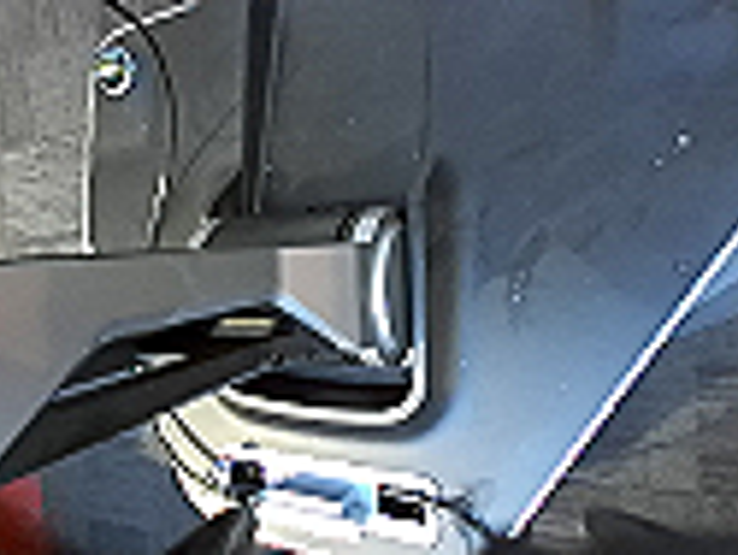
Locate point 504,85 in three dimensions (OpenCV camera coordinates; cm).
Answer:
(11.9, -17.0, 46.4)

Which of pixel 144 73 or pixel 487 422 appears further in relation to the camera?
pixel 144 73

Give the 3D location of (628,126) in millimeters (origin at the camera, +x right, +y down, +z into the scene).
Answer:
(208, -121, 426)

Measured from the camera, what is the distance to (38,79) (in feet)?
3.31

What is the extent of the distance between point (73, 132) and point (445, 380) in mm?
931

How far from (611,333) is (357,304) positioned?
0.699ft

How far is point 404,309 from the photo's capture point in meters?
0.43

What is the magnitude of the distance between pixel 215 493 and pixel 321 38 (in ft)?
1.64

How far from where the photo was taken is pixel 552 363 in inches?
17.40

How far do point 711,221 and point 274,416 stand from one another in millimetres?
410

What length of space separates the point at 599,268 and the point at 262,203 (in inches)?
13.45

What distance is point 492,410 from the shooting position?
459 millimetres

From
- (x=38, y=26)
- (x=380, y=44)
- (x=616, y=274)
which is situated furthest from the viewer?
(x=38, y=26)

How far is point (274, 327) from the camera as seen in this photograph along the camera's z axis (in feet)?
1.06

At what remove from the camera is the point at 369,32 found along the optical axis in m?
0.54

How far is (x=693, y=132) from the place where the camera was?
40.9 cm

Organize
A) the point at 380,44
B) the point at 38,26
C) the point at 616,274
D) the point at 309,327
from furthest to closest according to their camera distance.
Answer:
the point at 38,26, the point at 380,44, the point at 616,274, the point at 309,327

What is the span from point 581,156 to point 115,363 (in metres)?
0.39

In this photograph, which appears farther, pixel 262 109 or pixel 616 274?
pixel 262 109

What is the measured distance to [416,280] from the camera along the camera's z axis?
438 millimetres

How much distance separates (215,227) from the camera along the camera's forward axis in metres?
0.45

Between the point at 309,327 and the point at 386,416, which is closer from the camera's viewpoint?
the point at 309,327

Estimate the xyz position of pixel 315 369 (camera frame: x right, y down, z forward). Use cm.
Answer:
(-5.4, 9.3, 51.8)
